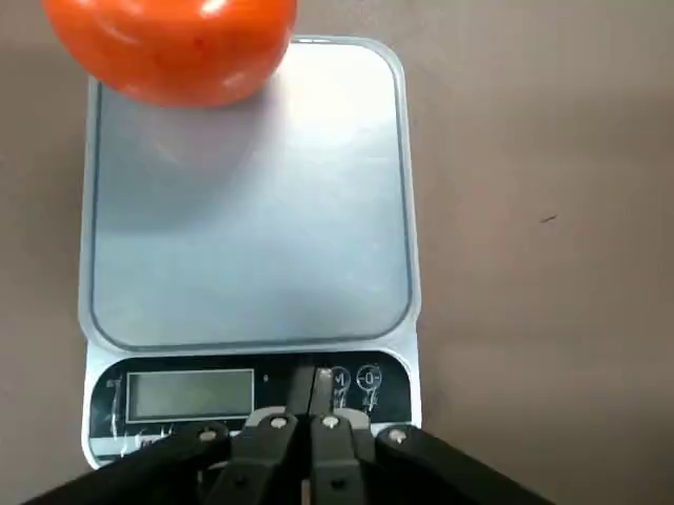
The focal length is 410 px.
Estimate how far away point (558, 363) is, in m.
0.22
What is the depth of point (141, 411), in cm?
17.5
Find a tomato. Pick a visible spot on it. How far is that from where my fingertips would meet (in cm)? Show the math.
Where the fingertips would meet: pixel (317, 390), depth: about 15.6 cm
Tomato: pixel (167, 46), depth: about 12.5 cm
Ahead = object depth - fingertip depth = 12.5 - 15.6 = -3.1 cm
Right of the fingertips: about -4.5 cm
Down from the fingertips: about -11.6 cm
Straight-line distance = sqrt(ahead^2 + right^2 + down^2) = sqrt((-3.1)^2 + (-4.5)^2 + (-11.6)^2) = 12.8 cm
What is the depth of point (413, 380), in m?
0.19
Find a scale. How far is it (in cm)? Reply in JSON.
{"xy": [249, 209], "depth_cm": 17.7}
